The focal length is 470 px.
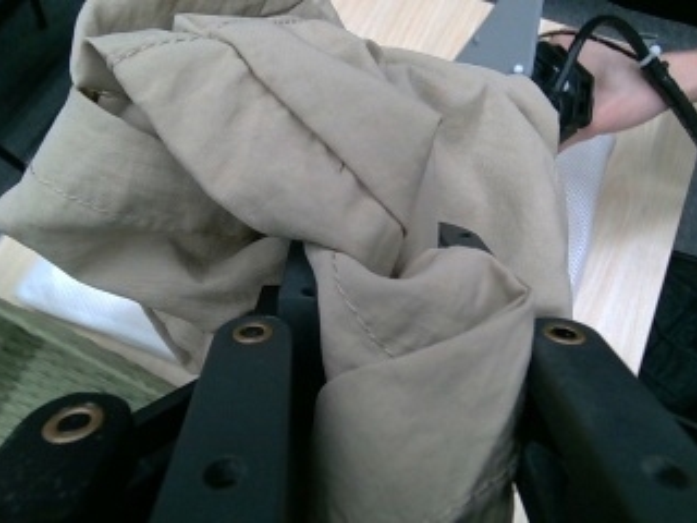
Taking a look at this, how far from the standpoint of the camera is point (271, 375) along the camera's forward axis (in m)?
0.066

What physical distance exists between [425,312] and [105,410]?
0.049 m

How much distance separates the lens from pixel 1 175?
132.2 cm

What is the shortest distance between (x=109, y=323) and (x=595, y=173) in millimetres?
475

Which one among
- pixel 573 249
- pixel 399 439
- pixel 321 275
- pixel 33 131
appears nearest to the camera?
pixel 399 439

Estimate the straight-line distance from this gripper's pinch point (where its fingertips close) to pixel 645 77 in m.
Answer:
0.328

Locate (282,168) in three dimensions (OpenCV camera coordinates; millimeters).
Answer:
(-13, -18, 92)

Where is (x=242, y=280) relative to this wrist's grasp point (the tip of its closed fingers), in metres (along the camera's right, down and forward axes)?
(-0.035, 0.002, 0.001)

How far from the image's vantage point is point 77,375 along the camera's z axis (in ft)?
1.367

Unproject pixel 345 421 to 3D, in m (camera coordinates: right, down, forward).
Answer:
(0.000, 0.023, 0.068)

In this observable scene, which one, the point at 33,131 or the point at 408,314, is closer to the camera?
the point at 408,314

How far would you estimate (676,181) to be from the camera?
17.82 inches

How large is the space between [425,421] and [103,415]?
0.044m

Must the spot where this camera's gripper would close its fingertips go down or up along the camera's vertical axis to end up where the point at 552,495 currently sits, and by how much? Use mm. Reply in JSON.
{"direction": "down", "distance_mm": 30}

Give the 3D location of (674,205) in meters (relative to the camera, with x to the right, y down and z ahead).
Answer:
(0.310, -0.053, 0.445)

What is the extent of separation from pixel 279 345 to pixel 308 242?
0.030m

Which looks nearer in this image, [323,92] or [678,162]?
[323,92]

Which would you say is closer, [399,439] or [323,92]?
[399,439]

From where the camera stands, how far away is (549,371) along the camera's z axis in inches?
2.72

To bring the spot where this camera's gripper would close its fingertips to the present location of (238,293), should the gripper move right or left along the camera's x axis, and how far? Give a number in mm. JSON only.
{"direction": "left", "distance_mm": 37}

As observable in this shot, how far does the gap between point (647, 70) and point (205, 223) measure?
1.147ft

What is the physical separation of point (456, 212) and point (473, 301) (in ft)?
0.116

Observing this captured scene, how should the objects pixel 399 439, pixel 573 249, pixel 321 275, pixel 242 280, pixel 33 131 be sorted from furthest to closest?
pixel 33 131, pixel 573 249, pixel 242 280, pixel 321 275, pixel 399 439

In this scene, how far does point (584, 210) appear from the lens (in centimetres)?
43.8

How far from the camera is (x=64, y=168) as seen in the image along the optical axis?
3.95 inches

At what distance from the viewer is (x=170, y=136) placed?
9.2 centimetres

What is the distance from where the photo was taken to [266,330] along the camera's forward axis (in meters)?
0.076
